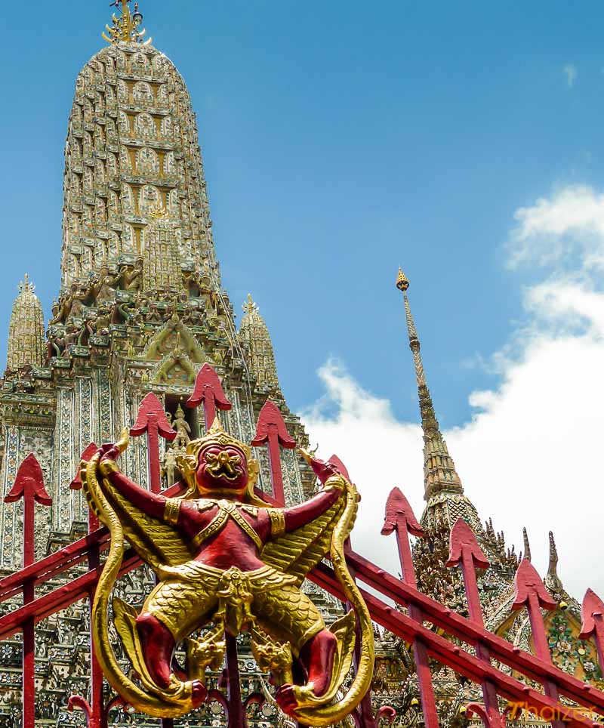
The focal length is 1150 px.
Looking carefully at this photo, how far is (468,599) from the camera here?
898 centimetres

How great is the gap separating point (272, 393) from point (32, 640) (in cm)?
1557

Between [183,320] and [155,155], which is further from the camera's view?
[155,155]

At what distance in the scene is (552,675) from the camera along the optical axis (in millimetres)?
8781

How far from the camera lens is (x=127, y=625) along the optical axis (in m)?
8.16

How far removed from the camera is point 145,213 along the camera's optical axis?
26.2 metres

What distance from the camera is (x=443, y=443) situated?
29625 millimetres

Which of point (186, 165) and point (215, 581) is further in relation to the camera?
point (186, 165)

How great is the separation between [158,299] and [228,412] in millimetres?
3256

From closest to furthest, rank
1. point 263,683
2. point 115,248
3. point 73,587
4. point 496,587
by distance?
1. point 73,587
2. point 263,683
3. point 496,587
4. point 115,248

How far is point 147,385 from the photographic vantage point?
21.7m

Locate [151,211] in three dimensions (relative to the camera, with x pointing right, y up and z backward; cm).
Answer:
(-343, 348, -2623)

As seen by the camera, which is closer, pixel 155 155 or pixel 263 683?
pixel 263 683

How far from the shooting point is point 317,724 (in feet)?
26.7

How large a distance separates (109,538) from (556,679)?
11.6 feet

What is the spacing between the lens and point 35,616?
8.26 metres

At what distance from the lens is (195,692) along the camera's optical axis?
7.94 m

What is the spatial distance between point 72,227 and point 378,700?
13.9 m

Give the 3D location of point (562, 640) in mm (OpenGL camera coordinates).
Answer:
(3880, -4127, -17203)

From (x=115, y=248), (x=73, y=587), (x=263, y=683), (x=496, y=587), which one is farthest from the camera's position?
(x=115, y=248)

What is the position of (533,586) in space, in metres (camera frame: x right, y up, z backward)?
(1.84, -1.77, -9.20)

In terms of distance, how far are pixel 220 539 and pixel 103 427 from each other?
514 inches

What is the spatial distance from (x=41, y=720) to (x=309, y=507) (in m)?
7.80
